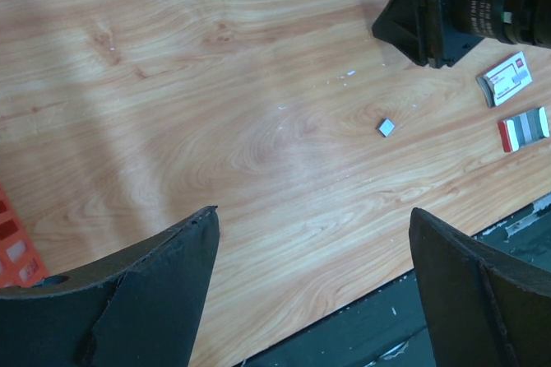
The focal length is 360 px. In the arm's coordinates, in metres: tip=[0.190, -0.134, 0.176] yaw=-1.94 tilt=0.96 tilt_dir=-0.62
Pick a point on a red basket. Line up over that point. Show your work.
Red basket: at (1, 262)
Going straight down, the gripper lands at: (247, 197)
Offset right in the picture: about -0.146 m
Offset up in the picture: about -0.032 m
Picture right, in the arm's axes = (cos(yaw), sin(yaw)) = (cos(-1.94), sin(-1.94)) = (-0.361, -0.933)
Picture up, in the arm's axes = (-sin(yaw), cos(yaw)) = (0.933, -0.361)
Move = offset right * picture right + offset up * picture up = -0.146 * (-0.361, -0.933) + (-0.032) * (0.933, -0.361) = (0.023, 0.148) m
Goal = tip + move = (0.190, -0.134) + (0.023, 0.148) = (0.213, 0.014) m
Length of the move = sqrt(0.023^2 + 0.148^2) = 0.150 m
Lined up before the move (within 0.02 m)? 0.150 >= 0.02, so no
